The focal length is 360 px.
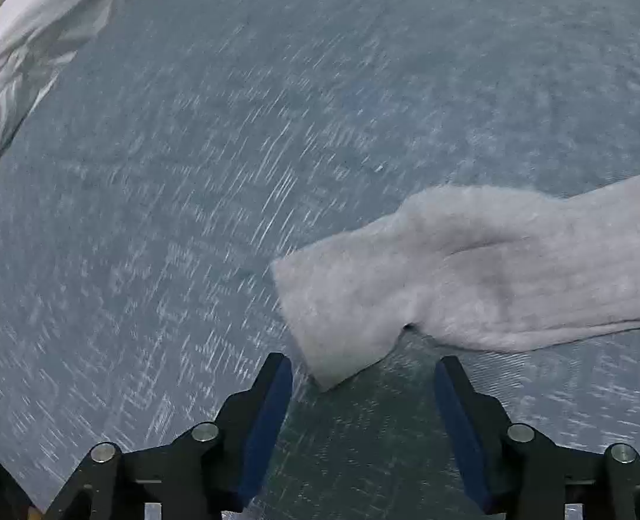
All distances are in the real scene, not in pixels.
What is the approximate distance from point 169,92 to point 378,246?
240 millimetres

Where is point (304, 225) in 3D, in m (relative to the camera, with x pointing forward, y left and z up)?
(0.216, 0.010, 0.021)

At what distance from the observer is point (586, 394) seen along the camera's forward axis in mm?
155

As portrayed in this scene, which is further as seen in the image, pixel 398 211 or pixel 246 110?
pixel 246 110

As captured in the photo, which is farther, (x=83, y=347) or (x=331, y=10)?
(x=331, y=10)

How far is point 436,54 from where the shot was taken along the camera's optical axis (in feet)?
0.825

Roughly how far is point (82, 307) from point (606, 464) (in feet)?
0.961

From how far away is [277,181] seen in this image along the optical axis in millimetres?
230

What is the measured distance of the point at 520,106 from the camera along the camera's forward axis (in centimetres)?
22.3

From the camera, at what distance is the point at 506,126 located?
0.716ft

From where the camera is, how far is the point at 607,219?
0.161m

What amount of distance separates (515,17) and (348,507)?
42.3 centimetres

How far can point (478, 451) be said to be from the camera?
70 mm

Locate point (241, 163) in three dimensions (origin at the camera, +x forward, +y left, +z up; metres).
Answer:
(0.239, 0.055, 0.066)

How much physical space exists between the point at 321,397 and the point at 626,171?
26.3cm

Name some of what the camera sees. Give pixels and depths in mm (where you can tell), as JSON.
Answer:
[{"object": "pale grey sheet", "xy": [36, 17]}, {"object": "blue-grey bed cover", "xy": [301, 129], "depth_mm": 242}]

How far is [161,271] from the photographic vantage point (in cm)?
21.9

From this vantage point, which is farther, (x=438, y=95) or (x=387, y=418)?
(x=438, y=95)
